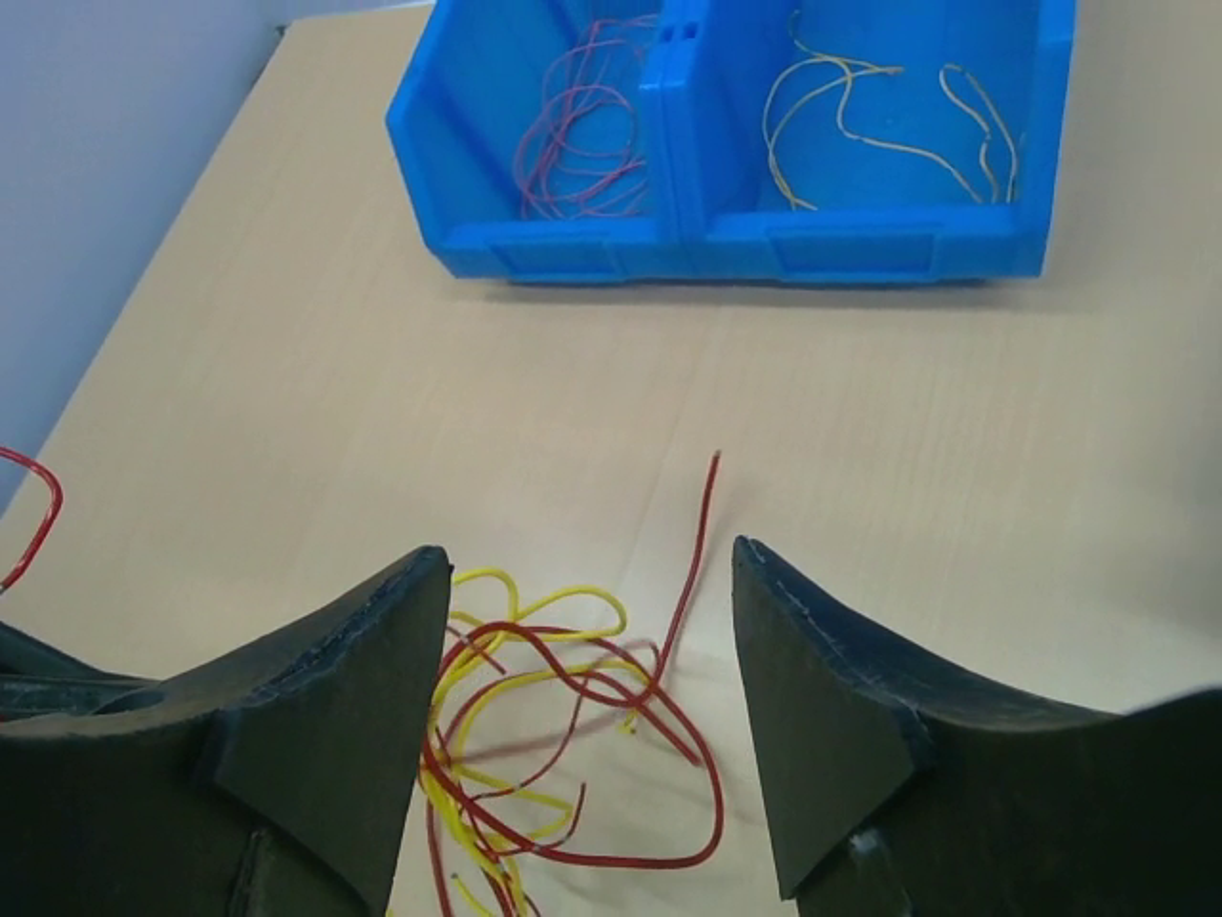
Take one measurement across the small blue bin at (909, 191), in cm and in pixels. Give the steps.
Physical size ~ 29.9 cm
Edges: (394, 142), (1058, 142)
Apparent size = 1058 - 394 = 664 px
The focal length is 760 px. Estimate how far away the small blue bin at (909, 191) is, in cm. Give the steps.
Distance = focal length * physical size / apparent size = 760 * 29.9 / 664 = 34.2 cm
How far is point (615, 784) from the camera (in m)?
0.323
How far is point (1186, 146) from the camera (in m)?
0.339
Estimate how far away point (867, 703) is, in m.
0.072
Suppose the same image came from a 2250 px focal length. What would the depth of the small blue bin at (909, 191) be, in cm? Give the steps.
Distance = focal length * physical size / apparent size = 2250 * 29.9 / 664 = 101.3 cm
